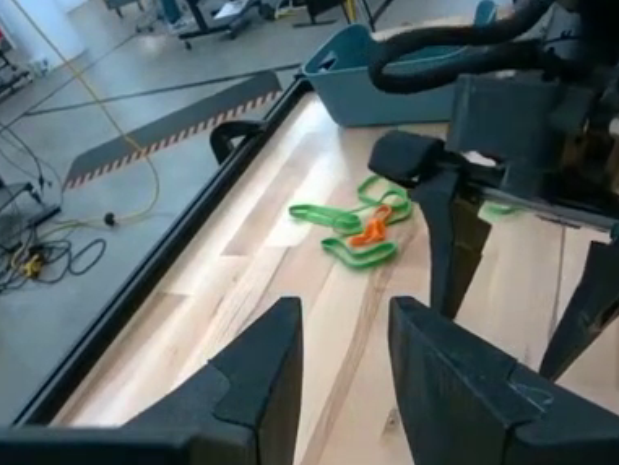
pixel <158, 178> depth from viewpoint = 2.84m
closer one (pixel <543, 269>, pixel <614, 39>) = pixel <614, 39>
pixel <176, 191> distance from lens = 2.64m
